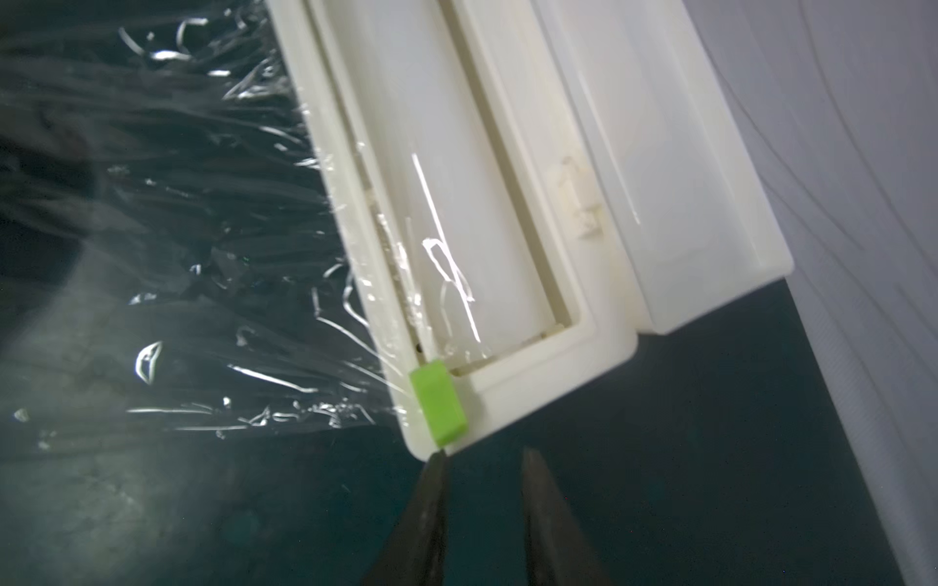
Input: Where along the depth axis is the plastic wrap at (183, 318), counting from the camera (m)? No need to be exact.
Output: About 0.16 m
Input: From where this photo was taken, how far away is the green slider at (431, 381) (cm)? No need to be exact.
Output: About 10 cm
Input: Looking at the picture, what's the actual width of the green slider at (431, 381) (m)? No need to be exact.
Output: About 0.01 m
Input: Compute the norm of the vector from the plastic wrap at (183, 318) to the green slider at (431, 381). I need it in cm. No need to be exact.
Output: About 14 cm
